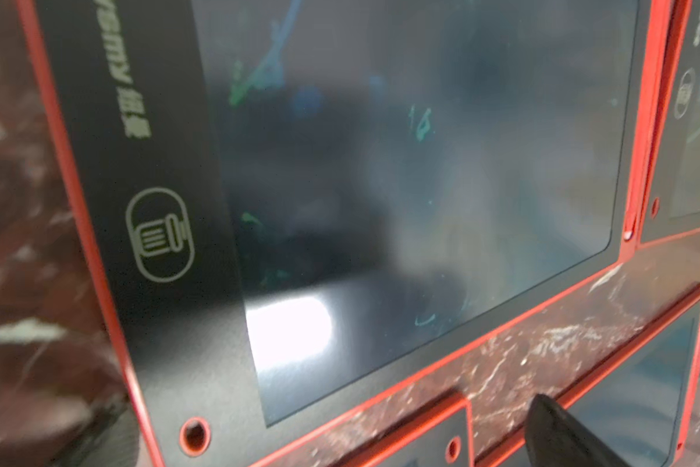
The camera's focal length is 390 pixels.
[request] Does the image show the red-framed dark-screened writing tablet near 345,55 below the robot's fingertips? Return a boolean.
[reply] False.
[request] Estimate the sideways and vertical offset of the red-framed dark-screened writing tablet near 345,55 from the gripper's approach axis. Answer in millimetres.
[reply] It's 4 mm right and 72 mm up.
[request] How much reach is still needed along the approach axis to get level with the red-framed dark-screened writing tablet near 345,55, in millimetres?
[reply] Estimated 41 mm.
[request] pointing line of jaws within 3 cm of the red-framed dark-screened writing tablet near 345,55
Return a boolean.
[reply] False
